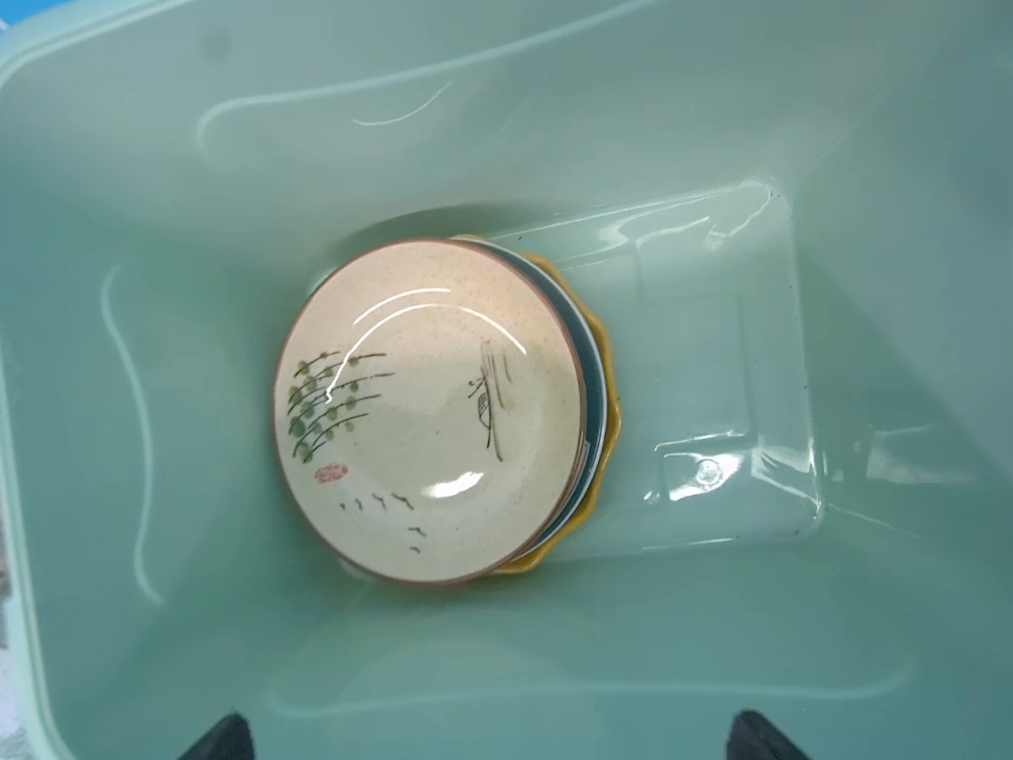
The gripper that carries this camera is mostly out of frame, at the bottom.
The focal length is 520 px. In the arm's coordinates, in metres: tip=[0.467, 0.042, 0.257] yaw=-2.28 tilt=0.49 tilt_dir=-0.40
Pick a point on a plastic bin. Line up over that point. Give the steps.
Plastic bin: pixel (54, 517)
Where the gripper would land: (532, 551)
Error right in the picture ≈ -0.160 m
Error up in the picture ≈ 0.028 m
Picture right, in the arm's axes = (cos(yaw), sin(yaw)) = (cos(-2.28), sin(-2.28)) = (-0.651, -0.759)
Picture up, in the arm's axes = (-sin(yaw), cos(yaw)) = (0.759, -0.651)
Move = error right × picture right + error up × picture up = -0.160 × (-0.651, -0.759) + 0.028 × (0.759, -0.651) = (0.125, 0.103) m
Goal = tip + move = (0.467, 0.042) + (0.125, 0.103) = (0.592, 0.145) m
Distance to move = √(0.125² + 0.103²) = 0.162 m
Already lined up (within 0.02 m)? 0.162 ≥ 0.02, so no
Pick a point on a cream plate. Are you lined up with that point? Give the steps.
Cream plate: pixel (427, 413)
Where the gripper would land: (532, 551)
Error right in the picture ≈ -0.059 m
Error up in the picture ≈ 0.070 m
Picture right, in the arm's axes = (cos(yaw), sin(yaw)) = (cos(-2.28), sin(-2.28)) = (-0.651, -0.759)
Picture up, in the arm's axes = (-sin(yaw), cos(yaw)) = (0.759, -0.651)
Move = error right × picture right + error up × picture up = -0.059 × (-0.651, -0.759) + 0.070 × (0.759, -0.651) = (0.092, -0.001) m
Goal = tip + move = (0.467, 0.042) + (0.092, -0.001) = (0.559, 0.041) m
Distance to move = √(0.092² + (-0.001)²) = 0.092 m
Lined up (within 0.02 m)? 0.092 ≥ 0.02, so no
